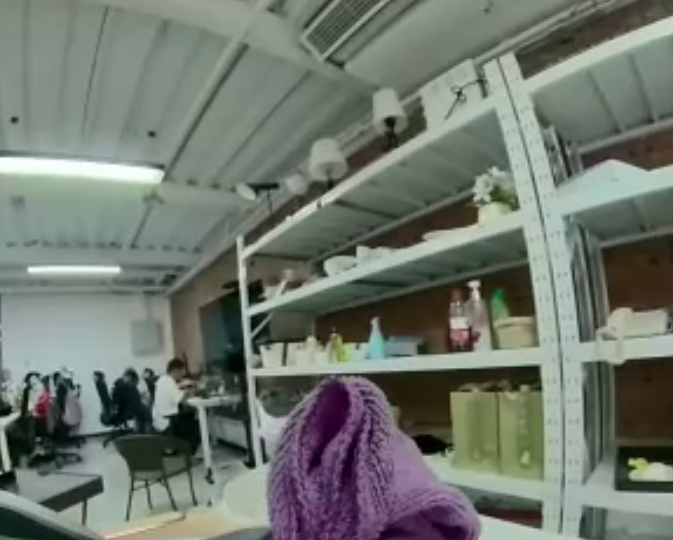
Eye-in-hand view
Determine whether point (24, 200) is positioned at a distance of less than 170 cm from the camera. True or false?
False.
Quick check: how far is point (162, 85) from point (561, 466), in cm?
I'd say 287.0 cm.
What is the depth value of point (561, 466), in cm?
Roughly 83.8 cm from the viewpoint.
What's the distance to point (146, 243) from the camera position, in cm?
The depth is 463.7 cm.
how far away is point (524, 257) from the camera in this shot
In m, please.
Somewhere near 1.591 m.
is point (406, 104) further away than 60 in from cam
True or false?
True.
